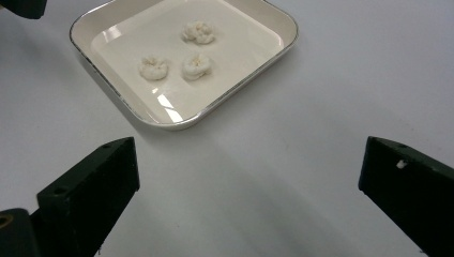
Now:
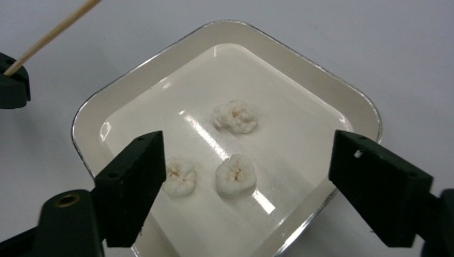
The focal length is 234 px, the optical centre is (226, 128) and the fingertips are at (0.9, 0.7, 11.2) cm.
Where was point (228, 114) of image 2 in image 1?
[193, 27]
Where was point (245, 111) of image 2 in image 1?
[206, 25]
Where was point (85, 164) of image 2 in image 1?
[82, 54]
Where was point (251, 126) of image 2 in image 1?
[209, 38]
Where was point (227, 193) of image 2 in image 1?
[189, 72]
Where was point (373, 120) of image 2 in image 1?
[293, 30]
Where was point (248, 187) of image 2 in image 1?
[205, 70]
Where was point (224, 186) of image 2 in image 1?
[187, 68]
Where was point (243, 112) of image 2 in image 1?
[204, 26]
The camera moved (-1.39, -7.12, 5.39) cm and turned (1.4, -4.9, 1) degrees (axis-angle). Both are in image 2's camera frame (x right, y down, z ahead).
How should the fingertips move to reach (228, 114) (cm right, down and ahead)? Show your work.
In image 1: (193, 27)
Lens distortion: small
Without the rotation = (193, 27) rotated by (-1.4, 4.9, -1) degrees = (212, 35)
Shift in y = 35 − 114 = -79 px
Pixels from centre = 35 − 128 = -93 px
Depth = (focal length × move down − pixels from centre × move ahead) / shift = (234 × (-7.12) − (-93) × 5.39) / (-79) = (-1666.08 − (-501.27)) / (-79) = -1164.81 / (-79) = 14.7 cm
Right of the camera = (x − centre x) × depth / focal length = (228 − 226) × 14.7 / 234 = 0.1 cm
Down from the camera = (y − centre y) × depth / focal length = (114 − 128) × 14.7 / 234 = -0.9 cm
Offset = (right, down, depth) − fingertips = (0.1, -0.9, 14.7) − (0.9, 0.7, 11.2) = (-0.8, -1.6, 3.5) cm
Between the fingers? no
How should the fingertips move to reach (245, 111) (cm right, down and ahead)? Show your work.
In image 1: (206, 25)
Lens distortion: small
Without the rotation = (206, 25) rotated by (-1.4, 4.9, -1) degrees = (224, 32)
Shift in y = 32 − 111 = -79 px
Pixels from centre = 32 − 128 = -96 px
Depth = (focal length × move down − pixels from centre × move ahead) / shift = (234 × (-7.12) − (-96) × 5.39) / (-79) = (-1666.08 − (-517.44)) / (-79) = -1148.64 / (-79) = 14.5 cm
Right of the camera = (x − centre x) × depth / focal length = (245 − 226) × 14.5 / 234 = 1.2 cm
Down from the camera = (y − centre y) × depth / focal length = (111 − 128) × 14.5 / 234 = -1.1 cm
Offset = (right, down, depth) − fingertips = (1.2, -1.1, 14.5) − (0.9, 0.7, 11.2) = (0.3, -1.8, 3.3) cm
Between the fingers? no
